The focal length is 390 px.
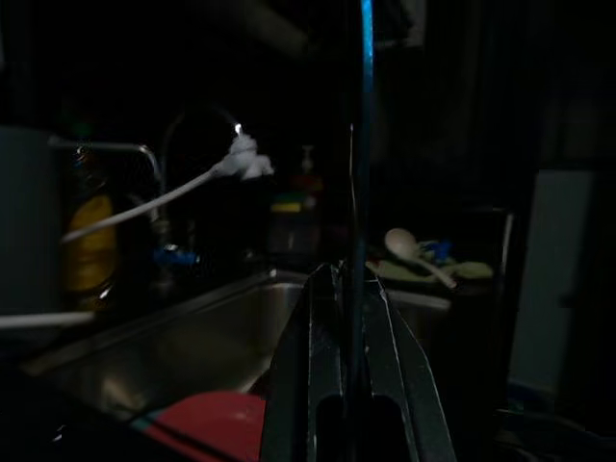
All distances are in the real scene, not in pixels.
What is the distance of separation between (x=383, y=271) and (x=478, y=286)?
18.2 centimetres

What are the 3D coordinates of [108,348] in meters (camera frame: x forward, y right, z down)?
(0.514, -0.264, 0.163)

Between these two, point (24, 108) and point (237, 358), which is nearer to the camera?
point (24, 108)

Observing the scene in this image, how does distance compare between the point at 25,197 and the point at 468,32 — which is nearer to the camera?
the point at 25,197

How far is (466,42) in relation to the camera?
0.946 meters

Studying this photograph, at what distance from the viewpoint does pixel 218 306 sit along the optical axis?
684mm

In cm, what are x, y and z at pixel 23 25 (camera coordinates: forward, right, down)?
(48.4, -34.7, -24.2)

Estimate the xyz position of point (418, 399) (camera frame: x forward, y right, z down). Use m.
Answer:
(0.065, 0.018, 0.029)

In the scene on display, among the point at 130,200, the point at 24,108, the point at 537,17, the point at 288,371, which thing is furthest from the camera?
the point at 537,17

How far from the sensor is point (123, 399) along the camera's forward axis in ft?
1.676

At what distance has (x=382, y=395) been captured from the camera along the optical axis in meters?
0.065

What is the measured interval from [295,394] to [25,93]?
585mm

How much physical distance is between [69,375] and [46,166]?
24.3 centimetres

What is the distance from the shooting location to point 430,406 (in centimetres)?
6.5

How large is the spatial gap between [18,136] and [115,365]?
29.8cm

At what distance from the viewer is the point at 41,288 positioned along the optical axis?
439 millimetres

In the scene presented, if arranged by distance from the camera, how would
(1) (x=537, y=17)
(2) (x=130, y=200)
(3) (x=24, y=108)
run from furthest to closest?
(1) (x=537, y=17) > (2) (x=130, y=200) > (3) (x=24, y=108)

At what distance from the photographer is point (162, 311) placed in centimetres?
59.9

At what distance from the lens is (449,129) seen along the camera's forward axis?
38.29 inches

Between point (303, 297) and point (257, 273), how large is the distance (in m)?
0.737

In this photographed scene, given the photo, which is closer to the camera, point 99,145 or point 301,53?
point 99,145

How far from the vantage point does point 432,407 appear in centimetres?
6.5

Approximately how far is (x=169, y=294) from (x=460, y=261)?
66.8 cm
